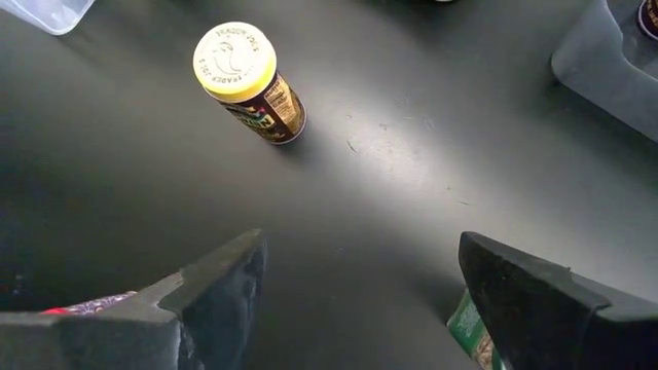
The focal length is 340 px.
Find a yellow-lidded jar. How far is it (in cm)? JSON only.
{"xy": [239, 76], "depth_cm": 20.4}
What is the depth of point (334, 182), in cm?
29.8
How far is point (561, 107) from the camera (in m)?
0.279
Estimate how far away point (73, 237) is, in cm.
32.9
